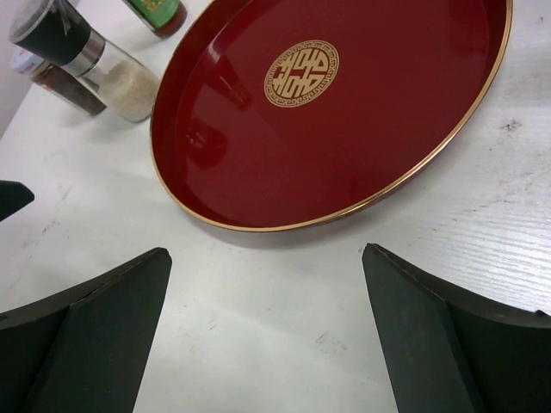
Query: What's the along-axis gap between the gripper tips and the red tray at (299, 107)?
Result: 161 mm
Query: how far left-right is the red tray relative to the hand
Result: right by 24 mm
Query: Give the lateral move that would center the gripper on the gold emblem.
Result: right by 31 mm
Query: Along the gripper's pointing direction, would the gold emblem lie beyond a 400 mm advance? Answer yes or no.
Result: no
